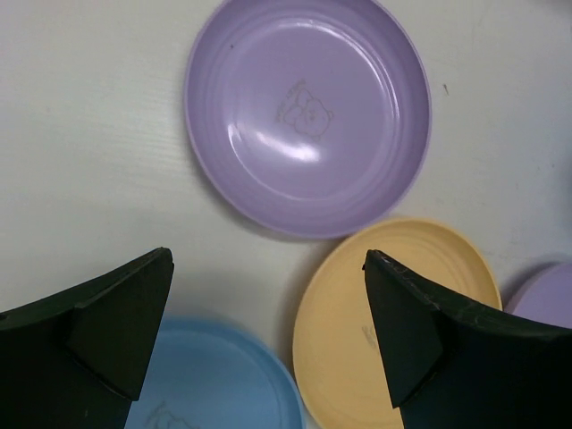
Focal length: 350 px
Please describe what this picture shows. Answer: The picture shows several pastel-coloured plates lying on a pale surface, viewed from above between the two black fingers of a gripper.
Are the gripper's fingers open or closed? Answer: Open
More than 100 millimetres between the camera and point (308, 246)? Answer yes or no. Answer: yes
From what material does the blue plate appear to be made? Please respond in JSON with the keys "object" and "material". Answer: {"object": "blue plate", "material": "plastic"}
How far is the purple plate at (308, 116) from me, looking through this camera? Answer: 289 millimetres
